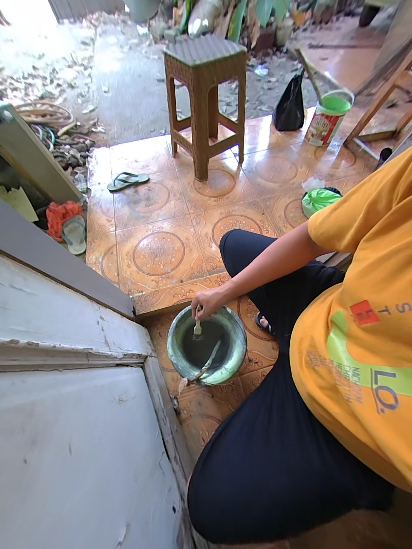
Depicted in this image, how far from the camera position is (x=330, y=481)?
334mm

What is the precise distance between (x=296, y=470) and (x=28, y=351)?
502 millimetres

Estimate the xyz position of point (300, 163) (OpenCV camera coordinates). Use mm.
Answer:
(585, -690, 1129)

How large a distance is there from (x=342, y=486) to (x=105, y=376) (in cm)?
47.5

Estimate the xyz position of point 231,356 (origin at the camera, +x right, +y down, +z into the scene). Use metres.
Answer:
(0.086, 0.282, 0.624)

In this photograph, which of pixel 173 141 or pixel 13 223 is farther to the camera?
pixel 173 141

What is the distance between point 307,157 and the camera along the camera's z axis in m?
1.159

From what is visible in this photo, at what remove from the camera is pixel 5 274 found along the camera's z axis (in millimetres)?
222

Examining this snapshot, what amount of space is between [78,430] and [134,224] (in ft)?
2.959

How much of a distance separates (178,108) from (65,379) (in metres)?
1.937

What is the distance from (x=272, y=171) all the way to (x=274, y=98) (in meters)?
1.141

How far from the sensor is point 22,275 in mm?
247

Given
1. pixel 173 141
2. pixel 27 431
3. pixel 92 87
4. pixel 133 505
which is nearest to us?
pixel 27 431

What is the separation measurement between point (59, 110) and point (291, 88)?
1.808 m

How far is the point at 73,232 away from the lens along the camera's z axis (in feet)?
3.071

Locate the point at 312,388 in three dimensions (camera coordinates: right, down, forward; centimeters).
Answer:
(18.1, 19.4, 30.8)

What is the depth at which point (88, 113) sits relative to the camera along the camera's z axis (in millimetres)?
1539

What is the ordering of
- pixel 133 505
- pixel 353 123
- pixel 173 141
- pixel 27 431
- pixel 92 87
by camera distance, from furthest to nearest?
pixel 92 87, pixel 353 123, pixel 173 141, pixel 133 505, pixel 27 431

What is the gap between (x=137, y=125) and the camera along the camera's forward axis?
4.689 feet

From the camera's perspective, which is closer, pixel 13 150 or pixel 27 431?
pixel 27 431

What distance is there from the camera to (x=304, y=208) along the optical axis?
0.919 meters

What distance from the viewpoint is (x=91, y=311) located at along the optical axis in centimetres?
38.0

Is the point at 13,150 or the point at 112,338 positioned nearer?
the point at 112,338
